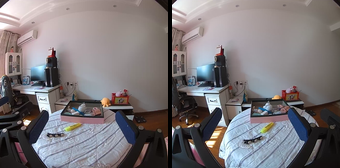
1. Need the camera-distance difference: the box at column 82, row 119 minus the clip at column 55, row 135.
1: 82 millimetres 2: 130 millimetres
2
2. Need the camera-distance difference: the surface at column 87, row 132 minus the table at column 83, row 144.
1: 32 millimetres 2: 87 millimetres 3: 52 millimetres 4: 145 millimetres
2
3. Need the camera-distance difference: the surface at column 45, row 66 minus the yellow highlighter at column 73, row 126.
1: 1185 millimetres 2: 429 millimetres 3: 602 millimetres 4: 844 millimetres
1
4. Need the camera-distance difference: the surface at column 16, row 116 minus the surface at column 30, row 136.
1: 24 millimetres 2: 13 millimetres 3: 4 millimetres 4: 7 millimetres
1
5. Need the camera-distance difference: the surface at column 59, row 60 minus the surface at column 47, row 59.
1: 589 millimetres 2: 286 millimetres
2
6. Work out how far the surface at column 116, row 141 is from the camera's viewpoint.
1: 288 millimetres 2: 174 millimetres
1
